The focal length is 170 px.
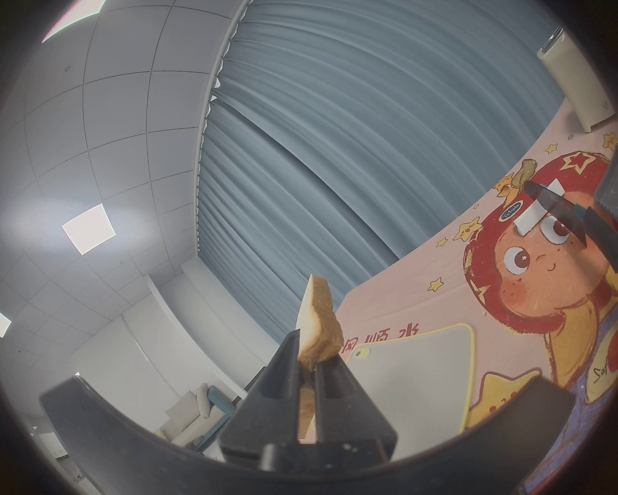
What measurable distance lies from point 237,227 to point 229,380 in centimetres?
249.6

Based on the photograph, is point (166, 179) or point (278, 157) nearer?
point (278, 157)

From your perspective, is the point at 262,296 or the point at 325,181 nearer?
the point at 325,181

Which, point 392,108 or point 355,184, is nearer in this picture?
point 392,108

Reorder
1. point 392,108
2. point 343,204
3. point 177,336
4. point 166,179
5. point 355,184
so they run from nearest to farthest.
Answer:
point 392,108 < point 355,184 < point 343,204 < point 166,179 < point 177,336

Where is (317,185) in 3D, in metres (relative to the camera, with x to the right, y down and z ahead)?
(0.059, -0.420, 1.097)

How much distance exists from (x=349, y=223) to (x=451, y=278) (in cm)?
85.2

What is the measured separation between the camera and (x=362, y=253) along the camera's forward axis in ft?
3.788

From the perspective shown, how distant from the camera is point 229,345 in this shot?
2.871 metres

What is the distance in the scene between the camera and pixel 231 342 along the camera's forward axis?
2.926m

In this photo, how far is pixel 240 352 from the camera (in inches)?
113.91

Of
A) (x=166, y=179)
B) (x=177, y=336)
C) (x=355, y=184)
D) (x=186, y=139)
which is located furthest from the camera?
(x=177, y=336)

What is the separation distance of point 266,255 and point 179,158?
5.224 ft

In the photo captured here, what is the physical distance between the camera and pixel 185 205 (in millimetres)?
2152

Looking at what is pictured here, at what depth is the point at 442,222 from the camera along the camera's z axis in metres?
0.794

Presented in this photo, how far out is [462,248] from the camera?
280mm

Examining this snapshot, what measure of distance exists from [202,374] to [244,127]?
3881 millimetres

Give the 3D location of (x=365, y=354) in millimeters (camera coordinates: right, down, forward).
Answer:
(113, 216, 293)

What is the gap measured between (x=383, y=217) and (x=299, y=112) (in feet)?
2.882

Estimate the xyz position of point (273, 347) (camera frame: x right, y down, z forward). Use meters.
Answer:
(-0.715, 2.033, 3.035)

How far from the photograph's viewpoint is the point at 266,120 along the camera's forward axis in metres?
1.048

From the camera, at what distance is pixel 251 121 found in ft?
3.744

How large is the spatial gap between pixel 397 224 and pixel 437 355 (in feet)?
2.991
